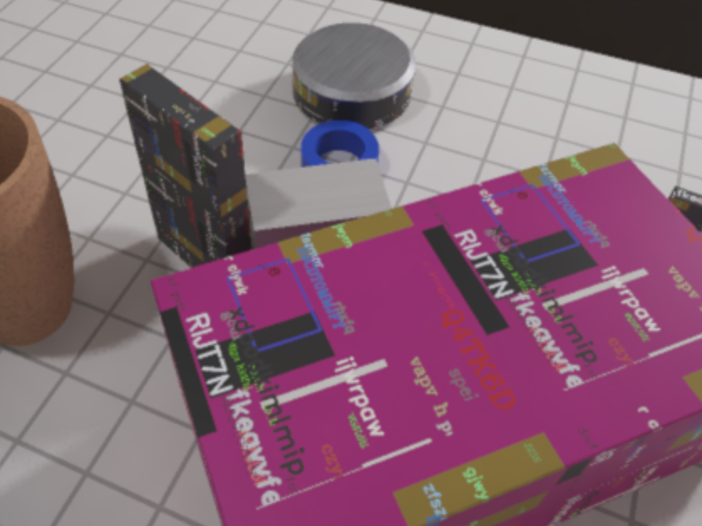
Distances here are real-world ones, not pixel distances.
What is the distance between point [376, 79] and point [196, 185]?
7.2 inches

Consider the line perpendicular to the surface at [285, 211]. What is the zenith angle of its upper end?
0 degrees

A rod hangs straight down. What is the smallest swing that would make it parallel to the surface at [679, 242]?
90 degrees

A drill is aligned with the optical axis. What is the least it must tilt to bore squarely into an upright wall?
53 degrees

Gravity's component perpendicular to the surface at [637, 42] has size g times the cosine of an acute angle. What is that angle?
90 degrees

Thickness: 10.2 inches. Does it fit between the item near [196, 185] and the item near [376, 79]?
Nope

